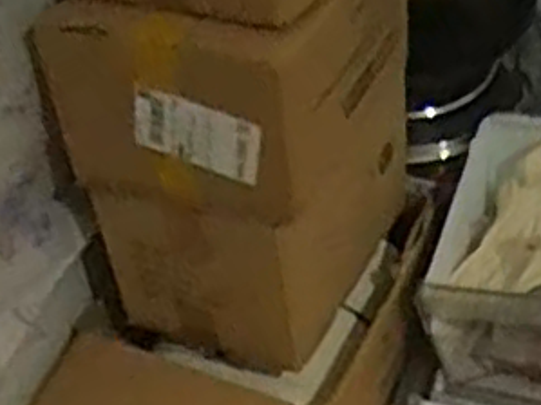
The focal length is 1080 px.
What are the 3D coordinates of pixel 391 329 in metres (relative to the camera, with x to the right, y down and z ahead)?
(0.138, 0.145, 1.213)

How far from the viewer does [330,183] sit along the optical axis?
42.34 inches

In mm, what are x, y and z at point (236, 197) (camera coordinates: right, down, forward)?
(-32, -4, 1057)

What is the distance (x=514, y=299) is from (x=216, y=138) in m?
0.41

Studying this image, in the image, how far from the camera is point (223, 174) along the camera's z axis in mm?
1026

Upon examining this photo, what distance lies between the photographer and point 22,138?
1080mm

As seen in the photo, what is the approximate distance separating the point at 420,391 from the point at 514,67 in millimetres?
432

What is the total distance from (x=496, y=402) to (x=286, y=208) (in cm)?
40.8

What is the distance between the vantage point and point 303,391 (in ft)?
3.91

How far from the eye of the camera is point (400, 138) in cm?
122.2

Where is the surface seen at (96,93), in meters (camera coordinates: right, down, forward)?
(-0.151, -0.096, 0.978)

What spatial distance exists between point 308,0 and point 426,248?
1.383ft

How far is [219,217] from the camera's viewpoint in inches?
42.86

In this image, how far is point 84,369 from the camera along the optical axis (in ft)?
4.00

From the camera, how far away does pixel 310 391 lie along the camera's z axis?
3.908 ft

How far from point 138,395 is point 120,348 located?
5.7 cm

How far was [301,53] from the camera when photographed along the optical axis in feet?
3.22
